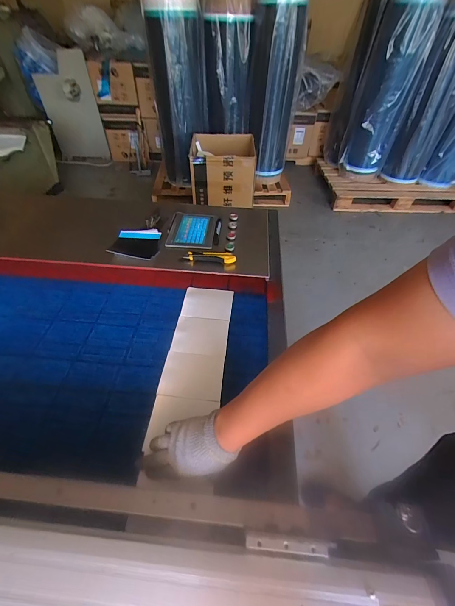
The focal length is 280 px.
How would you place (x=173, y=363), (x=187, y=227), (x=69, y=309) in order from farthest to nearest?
(x=187, y=227) > (x=69, y=309) > (x=173, y=363)

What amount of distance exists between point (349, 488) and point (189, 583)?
3.151ft

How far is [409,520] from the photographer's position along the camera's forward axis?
0.33 m

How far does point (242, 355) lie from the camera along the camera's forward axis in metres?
0.62

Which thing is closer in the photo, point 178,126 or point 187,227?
point 187,227

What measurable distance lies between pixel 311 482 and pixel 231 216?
40.37 inches

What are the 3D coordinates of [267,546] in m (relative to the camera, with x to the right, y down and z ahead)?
(0.045, 0.271, 0.313)

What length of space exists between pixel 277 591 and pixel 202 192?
212.0cm

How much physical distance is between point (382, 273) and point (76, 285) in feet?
6.34

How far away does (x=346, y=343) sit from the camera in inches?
10.42

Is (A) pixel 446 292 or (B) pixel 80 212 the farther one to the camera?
(B) pixel 80 212

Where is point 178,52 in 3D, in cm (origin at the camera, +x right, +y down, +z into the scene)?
(-37.6, -190.7, 213.8)

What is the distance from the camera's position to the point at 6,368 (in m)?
0.59

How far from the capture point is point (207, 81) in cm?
231.3

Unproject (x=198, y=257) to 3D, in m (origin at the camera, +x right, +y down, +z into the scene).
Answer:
(-0.085, -0.135, 0.827)

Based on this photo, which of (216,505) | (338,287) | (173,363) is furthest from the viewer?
(338,287)

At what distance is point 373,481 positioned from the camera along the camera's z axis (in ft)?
3.36

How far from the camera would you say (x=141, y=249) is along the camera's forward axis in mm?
833

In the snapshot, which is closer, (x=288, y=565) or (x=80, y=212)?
(x=288, y=565)

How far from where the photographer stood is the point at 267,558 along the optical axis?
1.020 ft

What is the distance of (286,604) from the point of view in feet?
0.93

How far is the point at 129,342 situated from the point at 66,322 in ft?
0.57

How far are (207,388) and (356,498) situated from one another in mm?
860
